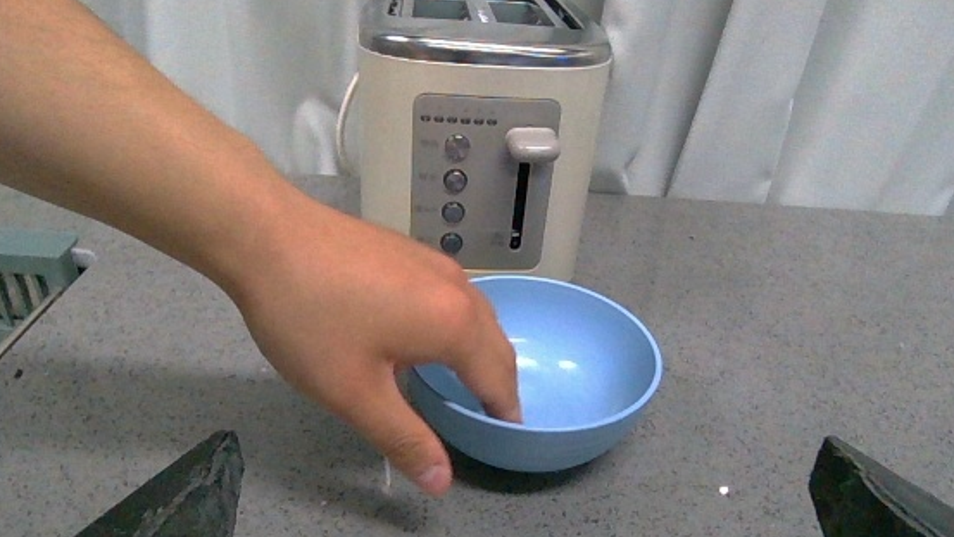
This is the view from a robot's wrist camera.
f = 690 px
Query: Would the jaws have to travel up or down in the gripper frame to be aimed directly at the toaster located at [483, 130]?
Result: Down.
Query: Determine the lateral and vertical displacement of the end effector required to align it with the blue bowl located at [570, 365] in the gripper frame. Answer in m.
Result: Right 0.060 metres; down 0.164 metres.
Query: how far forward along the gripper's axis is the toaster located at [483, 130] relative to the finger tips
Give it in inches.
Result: Around 13.1 inches.
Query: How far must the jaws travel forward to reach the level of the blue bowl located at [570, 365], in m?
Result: Around 0.276 metres.
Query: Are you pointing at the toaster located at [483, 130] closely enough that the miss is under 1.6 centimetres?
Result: Nope.
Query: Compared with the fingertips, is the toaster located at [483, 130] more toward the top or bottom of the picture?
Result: Top.
